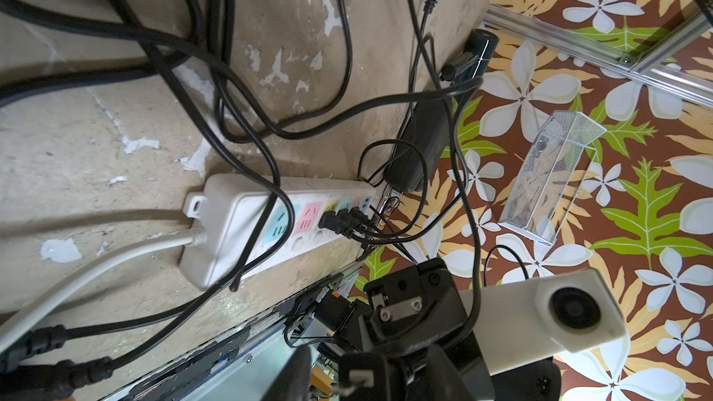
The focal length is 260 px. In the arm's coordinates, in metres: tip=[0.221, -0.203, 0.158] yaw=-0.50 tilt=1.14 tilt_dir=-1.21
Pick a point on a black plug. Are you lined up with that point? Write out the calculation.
Black plug: pixel (360, 396)
Going straight down, the gripper lands at: (372, 360)
Offset right in the image ≈ -0.011 m
Offset up in the image ≈ 0.001 m
Image right, in the arm's axes = (cos(yaw), sin(yaw)) = (cos(-0.50), sin(-0.50)) = (0.878, -0.479)
Image up, in the arm's axes = (-sin(yaw), cos(yaw)) = (0.479, 0.878)
Move = offset right · image right + offset up · image up = -0.011 · (0.878, -0.479) + 0.001 · (0.479, 0.878) = (-0.009, 0.006) m
New position = tip + move = (0.221, -0.203) + (-0.009, 0.006) = (0.212, -0.197) m
Distance to move = √((-0.009)² + 0.006²) = 0.011 m
Lined up (within 0.02 m)? 0.011 < 0.02, so yes
